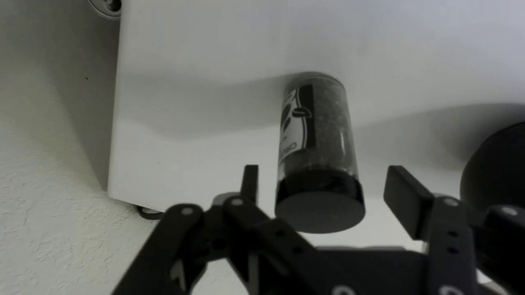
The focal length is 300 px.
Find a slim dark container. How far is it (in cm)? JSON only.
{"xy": [319, 154], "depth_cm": 14.8}
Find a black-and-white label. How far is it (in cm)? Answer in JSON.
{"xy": [302, 123], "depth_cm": 16.4}
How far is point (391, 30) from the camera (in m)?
0.165
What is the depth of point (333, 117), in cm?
16.7
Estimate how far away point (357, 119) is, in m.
0.218
